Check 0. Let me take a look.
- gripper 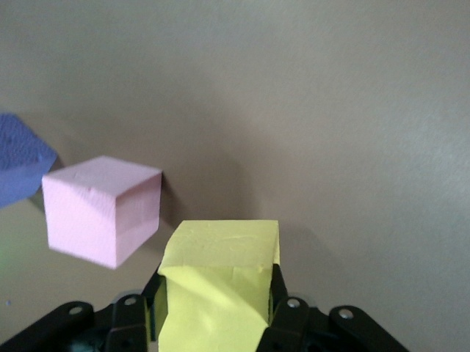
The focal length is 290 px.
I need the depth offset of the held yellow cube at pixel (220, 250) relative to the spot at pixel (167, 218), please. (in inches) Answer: about -4.3 inches
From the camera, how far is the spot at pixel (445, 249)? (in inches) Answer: about 8.2 inches
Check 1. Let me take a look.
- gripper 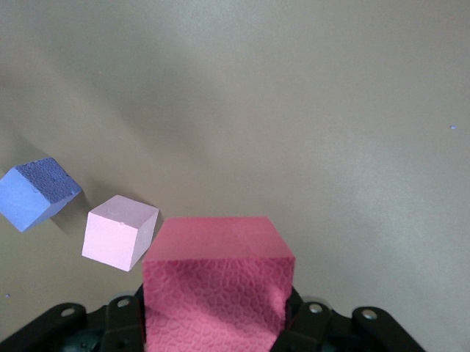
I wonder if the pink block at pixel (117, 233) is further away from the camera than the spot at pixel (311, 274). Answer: no
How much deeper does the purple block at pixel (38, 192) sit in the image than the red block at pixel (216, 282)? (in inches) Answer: about 8.4 inches
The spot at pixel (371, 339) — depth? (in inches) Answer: about 3.7 inches
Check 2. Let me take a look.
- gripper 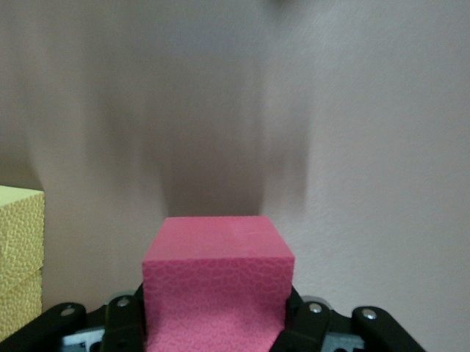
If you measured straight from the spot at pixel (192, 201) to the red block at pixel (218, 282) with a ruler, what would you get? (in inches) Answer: about 3.7 inches
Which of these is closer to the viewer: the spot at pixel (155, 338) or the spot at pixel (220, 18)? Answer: the spot at pixel (155, 338)
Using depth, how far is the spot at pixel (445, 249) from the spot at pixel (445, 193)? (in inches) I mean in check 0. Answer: about 1.7 inches
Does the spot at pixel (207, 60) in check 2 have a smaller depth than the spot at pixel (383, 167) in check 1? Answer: yes
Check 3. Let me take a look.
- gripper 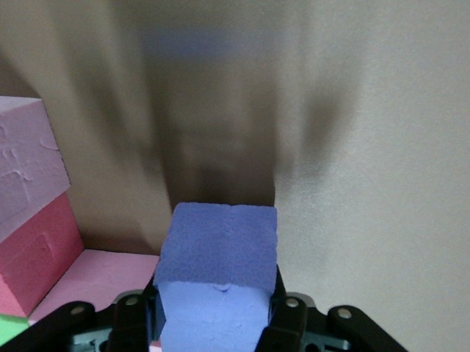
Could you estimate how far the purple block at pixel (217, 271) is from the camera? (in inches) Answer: about 5.0 inches
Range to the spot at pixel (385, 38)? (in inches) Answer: about 4.7 inches
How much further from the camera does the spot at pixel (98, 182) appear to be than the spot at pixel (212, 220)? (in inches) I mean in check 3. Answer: about 1.2 inches
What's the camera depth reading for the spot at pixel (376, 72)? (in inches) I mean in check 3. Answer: about 5.0 inches
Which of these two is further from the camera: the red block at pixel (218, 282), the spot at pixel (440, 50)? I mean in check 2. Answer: the spot at pixel (440, 50)
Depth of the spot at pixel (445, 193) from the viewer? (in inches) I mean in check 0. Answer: about 7.7 inches
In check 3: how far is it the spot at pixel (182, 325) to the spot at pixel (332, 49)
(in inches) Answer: about 5.8 inches
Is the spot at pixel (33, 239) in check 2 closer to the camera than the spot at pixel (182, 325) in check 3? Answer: no
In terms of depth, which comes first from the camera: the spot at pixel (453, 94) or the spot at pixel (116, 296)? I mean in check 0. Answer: the spot at pixel (453, 94)
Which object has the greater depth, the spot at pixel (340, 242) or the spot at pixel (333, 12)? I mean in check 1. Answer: the spot at pixel (340, 242)
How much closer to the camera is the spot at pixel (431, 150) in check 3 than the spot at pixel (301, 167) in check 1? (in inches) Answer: 7.8 inches
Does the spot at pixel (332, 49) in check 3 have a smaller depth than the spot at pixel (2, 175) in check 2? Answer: yes
